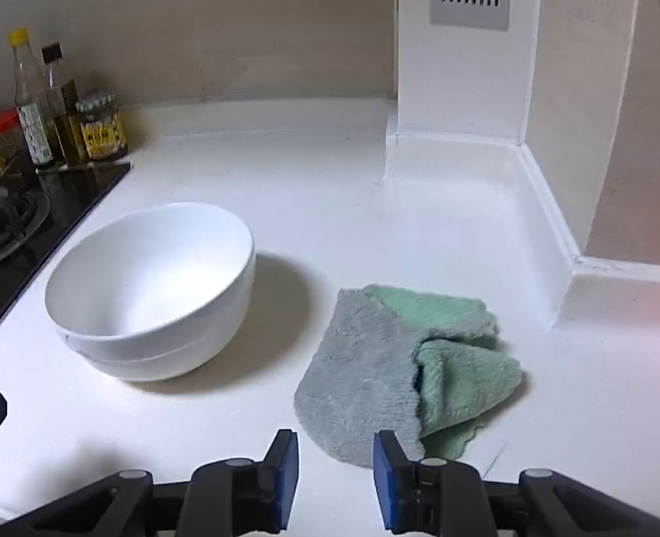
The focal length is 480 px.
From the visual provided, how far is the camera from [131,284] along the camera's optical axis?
0.36 meters

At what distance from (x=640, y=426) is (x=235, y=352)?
11.21 inches

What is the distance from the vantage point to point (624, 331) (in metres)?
0.30

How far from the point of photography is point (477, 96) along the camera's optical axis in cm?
45.6

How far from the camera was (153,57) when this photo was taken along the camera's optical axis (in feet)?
2.04

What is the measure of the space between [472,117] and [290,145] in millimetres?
264

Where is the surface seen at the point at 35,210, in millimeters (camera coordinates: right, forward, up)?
(-379, 542, 87)

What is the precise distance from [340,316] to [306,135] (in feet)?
1.31

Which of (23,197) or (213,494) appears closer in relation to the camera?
(213,494)

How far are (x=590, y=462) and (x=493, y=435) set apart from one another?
0.208ft

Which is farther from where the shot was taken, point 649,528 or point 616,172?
point 616,172

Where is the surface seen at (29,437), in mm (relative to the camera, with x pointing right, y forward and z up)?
(-215, 280, -111)

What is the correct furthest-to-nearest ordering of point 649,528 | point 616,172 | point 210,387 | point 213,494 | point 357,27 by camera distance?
point 357,27 > point 210,387 > point 616,172 > point 213,494 > point 649,528

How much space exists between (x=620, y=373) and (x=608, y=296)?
56mm

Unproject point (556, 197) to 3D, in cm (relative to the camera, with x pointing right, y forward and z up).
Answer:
(18.5, 36.7, 6.4)

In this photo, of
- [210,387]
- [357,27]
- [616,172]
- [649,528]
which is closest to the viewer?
[649,528]

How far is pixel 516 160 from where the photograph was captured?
0.47 m

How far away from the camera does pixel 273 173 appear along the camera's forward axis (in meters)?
0.58

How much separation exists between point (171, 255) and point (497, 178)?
340mm

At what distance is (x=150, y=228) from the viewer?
0.36m

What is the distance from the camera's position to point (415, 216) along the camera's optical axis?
0.48 m

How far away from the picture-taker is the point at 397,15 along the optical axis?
1.417 feet

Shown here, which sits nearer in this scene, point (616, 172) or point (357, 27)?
point (616, 172)
